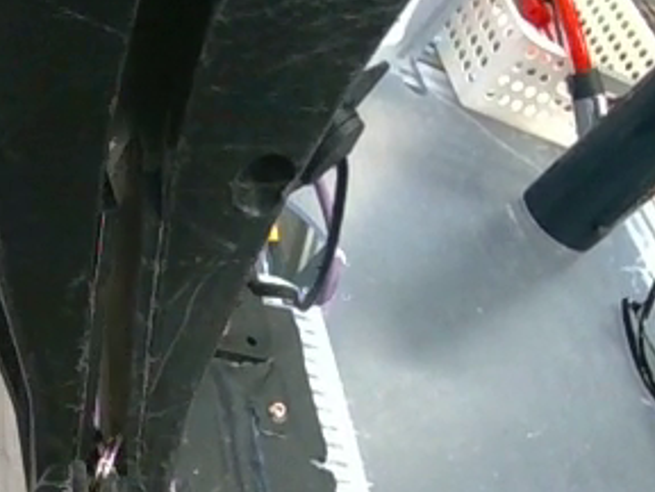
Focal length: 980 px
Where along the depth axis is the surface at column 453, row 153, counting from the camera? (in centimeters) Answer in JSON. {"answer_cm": 83.8}
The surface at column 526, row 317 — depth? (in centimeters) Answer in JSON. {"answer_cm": 73.1}
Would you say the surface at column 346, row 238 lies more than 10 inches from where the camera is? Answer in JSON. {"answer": true}
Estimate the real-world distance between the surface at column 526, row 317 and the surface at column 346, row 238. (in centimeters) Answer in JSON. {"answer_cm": 15.0}
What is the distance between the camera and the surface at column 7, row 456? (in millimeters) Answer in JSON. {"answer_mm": 401}
